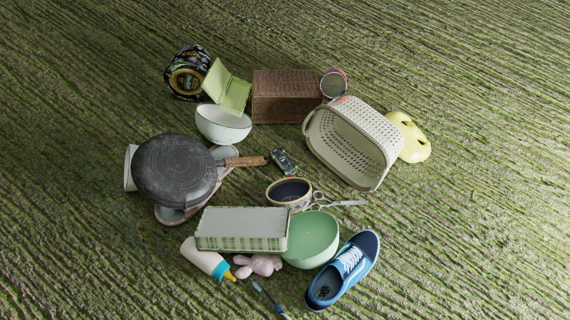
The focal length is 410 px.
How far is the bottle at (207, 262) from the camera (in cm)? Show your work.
Edges: (182, 243), (236, 280)
True span across the line of sight ≈ 14.8 cm
Apparent span = √((236 − 182)² + (280 − 243)²) = 65 px
Depth = focal length × true span ÷ apparent span = 410 × 14.8 ÷ 65 = 93.4 cm
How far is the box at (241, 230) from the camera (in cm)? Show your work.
Edges: (196, 227), (288, 230)
True span across the line of sight ≈ 20.7 cm
Apparent span = √((288 − 196)² + (230 − 227)²) = 92 px
Depth = focal length × true span ÷ apparent span = 410 × 20.7 ÷ 92 = 92.2 cm
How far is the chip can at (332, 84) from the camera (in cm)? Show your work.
Edges: (333, 67), (333, 100)
True span across the line of sight ≈ 8.8 cm
Apparent span = 100 − 67 = 33 px
Depth = focal length × true span ÷ apparent span = 410 × 8.8 ÷ 33 = 109.3 cm
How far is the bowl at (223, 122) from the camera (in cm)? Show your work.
Edges: (194, 112), (250, 131)
True span across the line of sight ≈ 15.5 cm
Apparent span = √((250 − 194)² + (131 − 112)²) = 59 px
Depth = focal length × true span ÷ apparent span = 410 × 15.5 ÷ 59 = 107.7 cm
